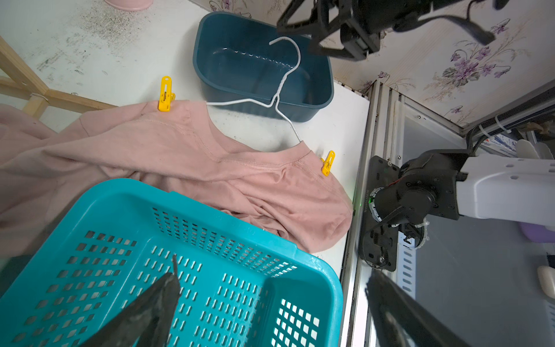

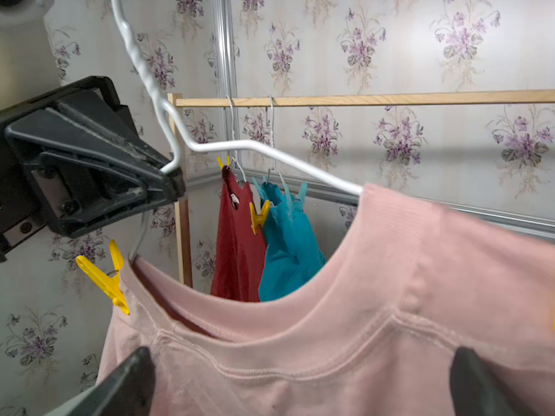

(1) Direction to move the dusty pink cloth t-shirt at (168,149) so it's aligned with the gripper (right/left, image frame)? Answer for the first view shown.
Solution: right
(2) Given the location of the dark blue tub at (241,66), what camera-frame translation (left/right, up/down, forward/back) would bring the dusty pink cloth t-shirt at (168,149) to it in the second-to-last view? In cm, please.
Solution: right: 5.4, up: 17.6, forward: 17.5
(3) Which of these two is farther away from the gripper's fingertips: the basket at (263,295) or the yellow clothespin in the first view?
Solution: yellow clothespin
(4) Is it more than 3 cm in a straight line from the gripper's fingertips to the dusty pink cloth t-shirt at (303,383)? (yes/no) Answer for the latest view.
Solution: Yes
